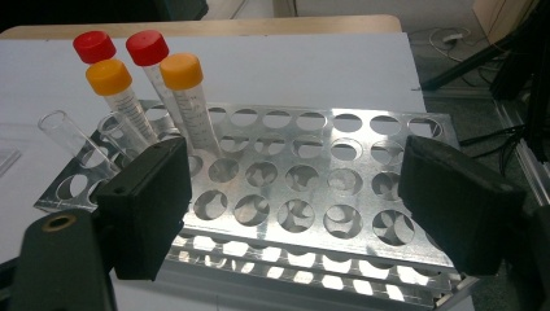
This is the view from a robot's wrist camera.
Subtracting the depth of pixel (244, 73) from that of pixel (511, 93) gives 87 cm.
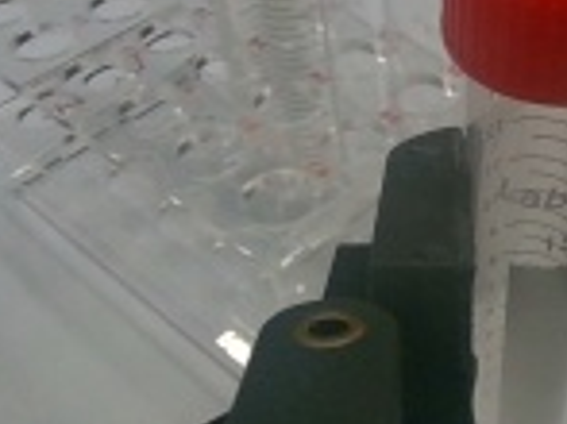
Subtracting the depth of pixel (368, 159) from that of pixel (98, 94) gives 4 cm.
